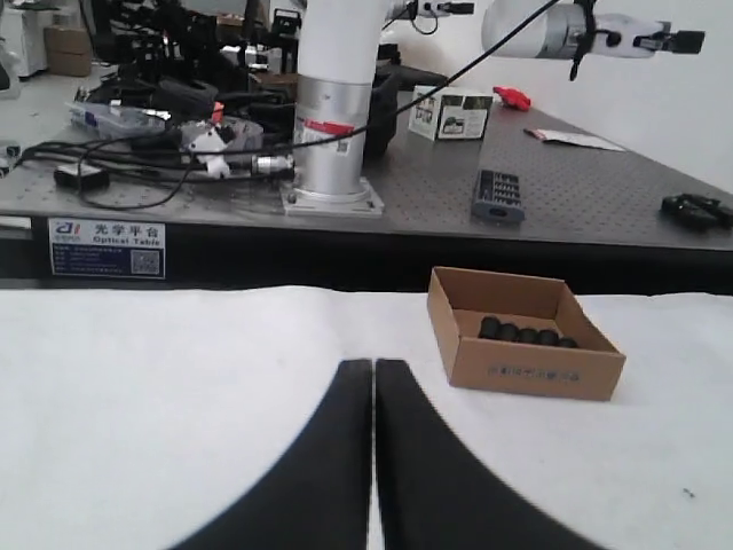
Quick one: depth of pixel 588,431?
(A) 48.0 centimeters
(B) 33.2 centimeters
A
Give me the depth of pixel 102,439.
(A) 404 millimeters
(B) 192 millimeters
A
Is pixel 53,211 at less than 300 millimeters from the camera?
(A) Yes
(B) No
B
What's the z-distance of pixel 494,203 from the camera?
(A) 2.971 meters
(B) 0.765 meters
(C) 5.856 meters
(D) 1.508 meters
B
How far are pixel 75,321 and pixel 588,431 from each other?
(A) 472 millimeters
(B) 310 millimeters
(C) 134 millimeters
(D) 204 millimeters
A
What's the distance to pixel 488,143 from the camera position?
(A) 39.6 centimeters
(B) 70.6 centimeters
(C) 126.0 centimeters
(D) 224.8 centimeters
C
